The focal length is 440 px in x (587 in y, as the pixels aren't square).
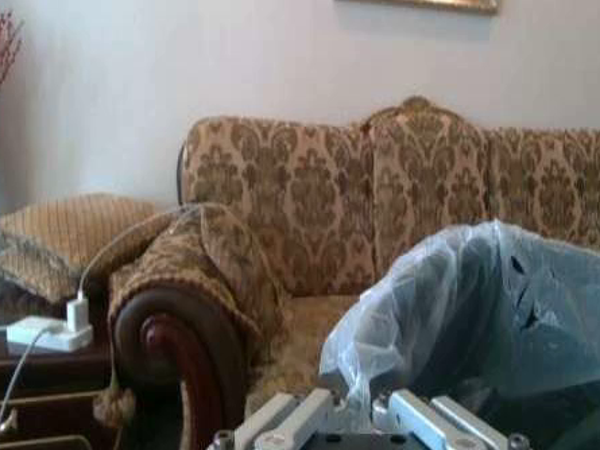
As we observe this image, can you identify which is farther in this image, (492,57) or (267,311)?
(492,57)

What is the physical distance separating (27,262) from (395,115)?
146.5cm

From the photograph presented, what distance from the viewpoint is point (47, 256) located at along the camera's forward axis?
142.8 cm

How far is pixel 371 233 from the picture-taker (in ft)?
5.940

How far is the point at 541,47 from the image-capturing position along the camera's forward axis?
2175 mm

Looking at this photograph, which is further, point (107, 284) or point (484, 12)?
point (484, 12)

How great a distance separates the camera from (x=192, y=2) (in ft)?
6.303

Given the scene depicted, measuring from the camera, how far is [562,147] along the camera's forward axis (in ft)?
6.351

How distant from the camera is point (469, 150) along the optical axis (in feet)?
6.178

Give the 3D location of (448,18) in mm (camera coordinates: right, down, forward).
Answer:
(730, -763, 2101)

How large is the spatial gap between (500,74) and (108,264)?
191.3 centimetres

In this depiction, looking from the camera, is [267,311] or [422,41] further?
[422,41]

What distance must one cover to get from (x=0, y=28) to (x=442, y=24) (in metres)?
1.898

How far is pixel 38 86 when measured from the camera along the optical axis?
6.148 feet

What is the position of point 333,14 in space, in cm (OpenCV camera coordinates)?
(15.9, -72.9, 201.6)

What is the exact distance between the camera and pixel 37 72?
6.125 ft

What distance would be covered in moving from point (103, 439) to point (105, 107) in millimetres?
1108

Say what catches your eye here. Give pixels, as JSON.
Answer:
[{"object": "bin", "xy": [569, 371]}]
